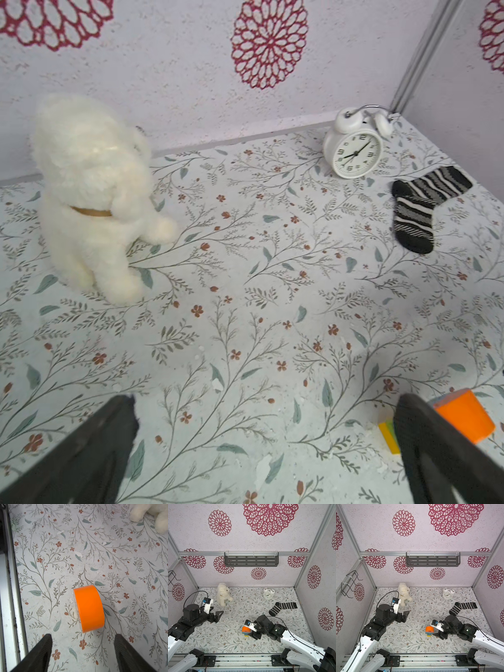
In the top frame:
To face the white plush animal near (x=93, y=196) head-on, the hand should translate 6.9 in to the left and 0.3 in up.
Along the gripper's pointing direction, the white plush animal near (x=93, y=196) lies ahead of the fingertips by 8.1 in.
